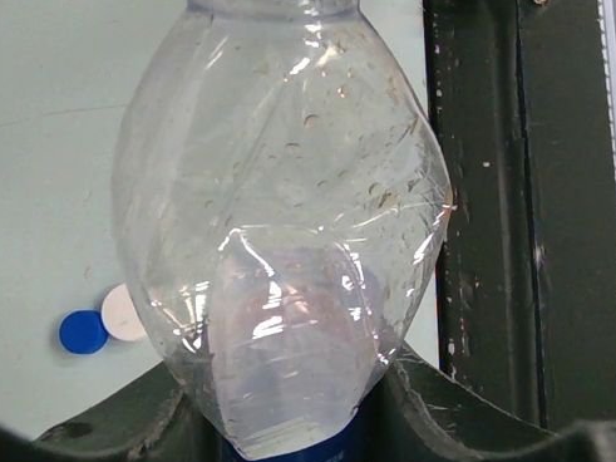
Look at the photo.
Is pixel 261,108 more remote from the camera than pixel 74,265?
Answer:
No
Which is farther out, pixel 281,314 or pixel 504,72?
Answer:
Pixel 504,72
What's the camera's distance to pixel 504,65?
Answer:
Approx. 39.0 cm
